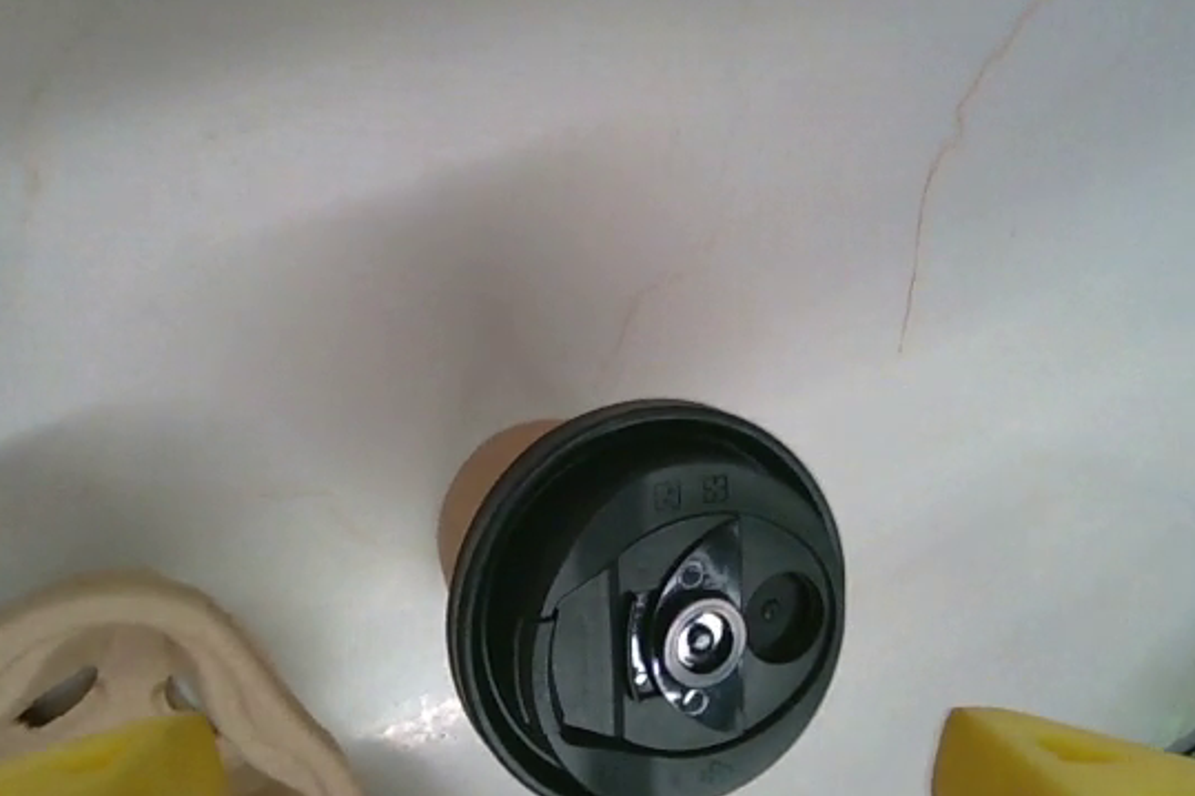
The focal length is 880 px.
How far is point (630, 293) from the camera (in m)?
0.268
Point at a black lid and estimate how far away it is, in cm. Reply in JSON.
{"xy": [646, 604], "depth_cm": 16.6}
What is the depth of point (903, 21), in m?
0.288
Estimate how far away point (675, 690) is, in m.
0.169
